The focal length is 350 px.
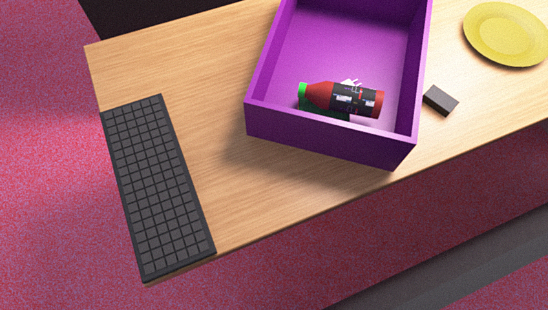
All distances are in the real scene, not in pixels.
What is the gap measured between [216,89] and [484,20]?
0.674 m

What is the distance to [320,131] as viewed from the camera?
62.8cm

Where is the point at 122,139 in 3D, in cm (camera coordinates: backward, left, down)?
(-69.2, 29.7, -3.0)

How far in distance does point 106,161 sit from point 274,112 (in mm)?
1139

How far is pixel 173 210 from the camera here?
635 millimetres

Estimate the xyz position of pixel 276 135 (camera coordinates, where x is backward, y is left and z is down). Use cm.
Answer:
(-68.6, -0.4, -3.8)

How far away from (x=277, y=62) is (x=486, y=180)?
1.177 m

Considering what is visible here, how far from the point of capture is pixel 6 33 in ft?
5.859

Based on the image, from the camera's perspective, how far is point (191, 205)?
636 mm

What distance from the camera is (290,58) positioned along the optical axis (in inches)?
31.61

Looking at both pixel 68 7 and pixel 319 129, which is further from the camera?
pixel 68 7

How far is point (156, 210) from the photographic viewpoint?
2.071 ft

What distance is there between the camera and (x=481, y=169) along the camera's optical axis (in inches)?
59.67

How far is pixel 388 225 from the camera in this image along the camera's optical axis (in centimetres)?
140.3

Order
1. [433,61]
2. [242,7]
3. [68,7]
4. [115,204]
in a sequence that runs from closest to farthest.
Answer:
[433,61], [242,7], [115,204], [68,7]

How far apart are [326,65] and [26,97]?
1.510m

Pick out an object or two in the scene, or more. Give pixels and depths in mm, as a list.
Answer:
- bottle (344, 98): 659 mm
- plate (506, 33): 847 mm
- keyboard (156, 188): 652 mm
- box (439, 101): 740 mm

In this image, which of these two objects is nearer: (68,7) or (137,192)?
(137,192)
